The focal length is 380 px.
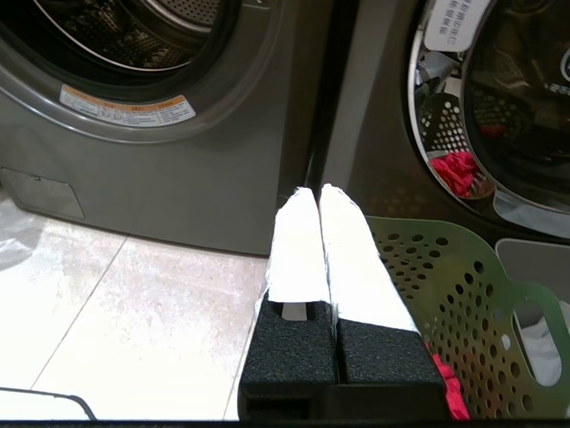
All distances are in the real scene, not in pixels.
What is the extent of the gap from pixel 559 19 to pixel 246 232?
59.7cm

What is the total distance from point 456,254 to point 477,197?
3.69 inches

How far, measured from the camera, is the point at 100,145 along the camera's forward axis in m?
0.674

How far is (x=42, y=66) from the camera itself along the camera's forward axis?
2.030 ft

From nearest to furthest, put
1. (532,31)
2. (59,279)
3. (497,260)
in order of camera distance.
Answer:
(532,31)
(497,260)
(59,279)

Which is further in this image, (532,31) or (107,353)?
(107,353)

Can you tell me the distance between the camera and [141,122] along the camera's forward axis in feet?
2.155

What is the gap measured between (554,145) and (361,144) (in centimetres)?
25.3

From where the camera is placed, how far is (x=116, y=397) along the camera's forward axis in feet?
2.135

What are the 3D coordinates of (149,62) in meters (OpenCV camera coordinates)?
(-0.308, -0.345, 0.872)

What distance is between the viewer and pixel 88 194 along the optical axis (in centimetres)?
78.1

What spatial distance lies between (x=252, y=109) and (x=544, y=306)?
1.520ft

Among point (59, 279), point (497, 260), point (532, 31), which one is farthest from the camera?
point (59, 279)

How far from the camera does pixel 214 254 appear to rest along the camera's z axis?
0.864m

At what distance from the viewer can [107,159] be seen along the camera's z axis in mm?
697

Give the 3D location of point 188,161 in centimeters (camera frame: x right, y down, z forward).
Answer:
(-16.9, -9.2, 67.4)

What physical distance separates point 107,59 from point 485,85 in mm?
623

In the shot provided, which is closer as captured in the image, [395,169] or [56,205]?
[395,169]

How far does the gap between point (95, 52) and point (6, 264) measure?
0.475 m

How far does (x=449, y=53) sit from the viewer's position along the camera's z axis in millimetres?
437

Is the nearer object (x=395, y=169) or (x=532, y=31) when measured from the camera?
(x=532, y=31)

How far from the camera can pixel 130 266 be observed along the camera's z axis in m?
0.823

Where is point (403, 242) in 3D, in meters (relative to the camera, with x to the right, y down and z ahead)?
(0.187, 0.045, 0.608)
